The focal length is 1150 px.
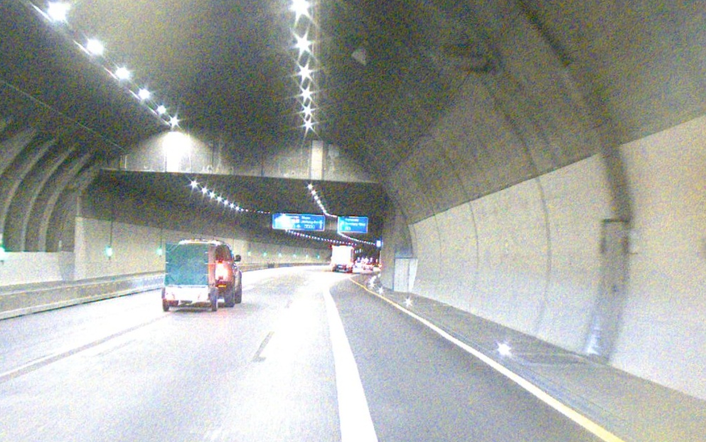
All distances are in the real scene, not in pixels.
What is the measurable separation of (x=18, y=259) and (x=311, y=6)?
2416 cm

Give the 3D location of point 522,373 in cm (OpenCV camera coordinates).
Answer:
(231, 198, 1565)

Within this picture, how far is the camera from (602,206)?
17830 millimetres

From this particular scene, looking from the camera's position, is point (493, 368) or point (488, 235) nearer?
point (493, 368)

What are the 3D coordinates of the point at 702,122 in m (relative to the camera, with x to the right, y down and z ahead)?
(3.86, -1.04, 12.71)

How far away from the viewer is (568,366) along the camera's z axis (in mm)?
16998

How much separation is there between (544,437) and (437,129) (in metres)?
20.7

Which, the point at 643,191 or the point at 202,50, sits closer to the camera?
the point at 643,191

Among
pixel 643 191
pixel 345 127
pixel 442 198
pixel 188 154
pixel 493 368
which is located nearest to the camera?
pixel 643 191

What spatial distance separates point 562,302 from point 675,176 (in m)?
7.09

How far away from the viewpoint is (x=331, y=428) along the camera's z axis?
10573mm

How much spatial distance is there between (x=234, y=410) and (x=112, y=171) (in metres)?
45.5

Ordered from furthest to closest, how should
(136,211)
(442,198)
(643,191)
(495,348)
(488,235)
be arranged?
(136,211)
(442,198)
(488,235)
(495,348)
(643,191)

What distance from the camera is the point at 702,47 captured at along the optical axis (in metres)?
11.8

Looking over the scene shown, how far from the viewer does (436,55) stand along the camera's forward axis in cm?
2386

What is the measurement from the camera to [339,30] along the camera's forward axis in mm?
28862

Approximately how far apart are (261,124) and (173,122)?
446cm

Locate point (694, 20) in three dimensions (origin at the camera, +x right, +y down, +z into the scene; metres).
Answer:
(3.48, -1.95, 11.72)

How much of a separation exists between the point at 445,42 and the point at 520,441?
43.6 ft

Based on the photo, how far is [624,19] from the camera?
13433 mm

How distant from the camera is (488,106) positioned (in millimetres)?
23033

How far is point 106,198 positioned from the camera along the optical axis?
205 ft

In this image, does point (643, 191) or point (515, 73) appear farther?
point (515, 73)
